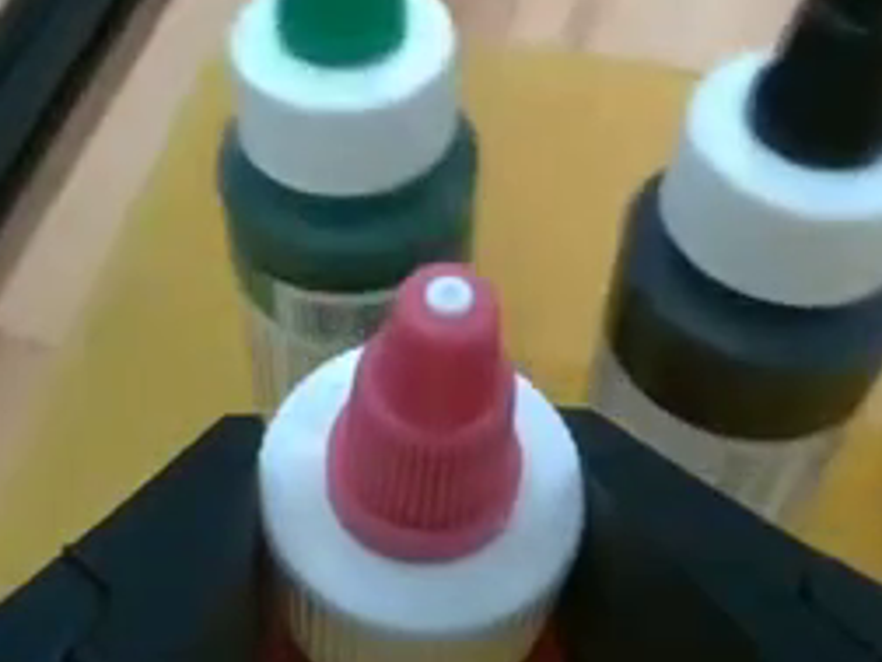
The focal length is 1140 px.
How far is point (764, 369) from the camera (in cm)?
12.5
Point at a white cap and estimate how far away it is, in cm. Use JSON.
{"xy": [803, 232], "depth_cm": 11.9}
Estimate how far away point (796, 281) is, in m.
0.122
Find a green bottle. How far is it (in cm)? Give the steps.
Pixel: (351, 145)
Endpoints: (230, 129), (457, 88)
Apparent size = sqrt((457 - 230)^2 + (129 - 88)^2) = 231 px
Physical size ≈ 2.8 cm
Distance from the camera = focal length * physical size / apparent size = 1140 * 2.8 / 231 = 13.8 cm
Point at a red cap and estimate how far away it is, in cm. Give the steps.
Pixel: (421, 439)
Endpoints: (344, 411), (512, 411)
Apparent size = 512 - 344 = 168 px
Physical size ≈ 1.2 cm
Distance from the camera = focal length * physical size / apparent size = 1140 * 1.2 / 168 = 8.1 cm
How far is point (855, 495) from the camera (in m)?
0.192
